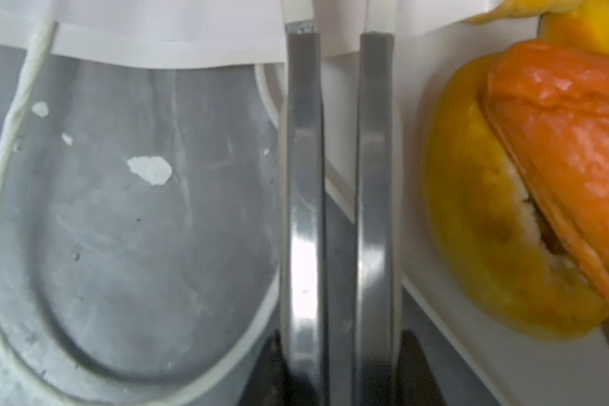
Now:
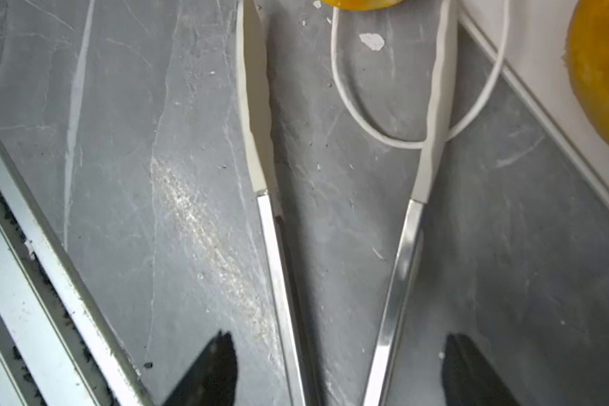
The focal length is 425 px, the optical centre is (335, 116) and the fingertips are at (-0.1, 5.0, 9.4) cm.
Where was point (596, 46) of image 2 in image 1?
[464, 196]
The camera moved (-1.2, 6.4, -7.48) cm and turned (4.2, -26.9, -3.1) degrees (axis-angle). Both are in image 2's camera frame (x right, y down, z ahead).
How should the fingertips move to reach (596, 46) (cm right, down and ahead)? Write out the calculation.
In image 1: (464, 196)
Lens distortion: small
Without the rotation = (464, 196) rotated by (-4.2, 26.9, 3.1) degrees = (741, 277)
Parallax in y = 277 − 46 = 231 px
Pixels from centre = 277 − 116 = 161 px
Depth = (focal length × move down − pixels from centre × move ahead) / parallax = (425 × 6.4 − 161 × (-7.48)) / 231 = (2720 − (-1204.28)) / 231 = 3924.28 / 231 = 17.0 cm
Right of the camera ≈ 10.4 cm
Down from the camera ≈ -2.6 cm
From the fingertips = (right, down, depth) − fingertips = (10.4, -2.6, 17.0) − (-0.1, 5.0, 9.4) = (10.5, -7.6, 7.6) cm
Would closing now pinch that exact spot? no
